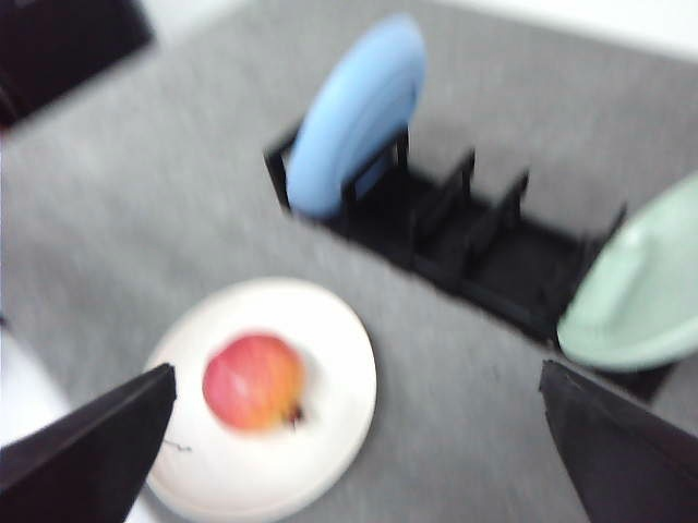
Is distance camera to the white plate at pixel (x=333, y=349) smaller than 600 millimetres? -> yep
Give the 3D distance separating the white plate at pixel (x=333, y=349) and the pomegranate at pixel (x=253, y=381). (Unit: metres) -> 0.11 metres
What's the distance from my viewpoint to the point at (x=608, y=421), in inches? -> 4 inches
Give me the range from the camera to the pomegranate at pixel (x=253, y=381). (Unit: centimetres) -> 35 centimetres
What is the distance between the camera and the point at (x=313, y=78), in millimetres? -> 758 millimetres
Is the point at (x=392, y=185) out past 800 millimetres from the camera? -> nope
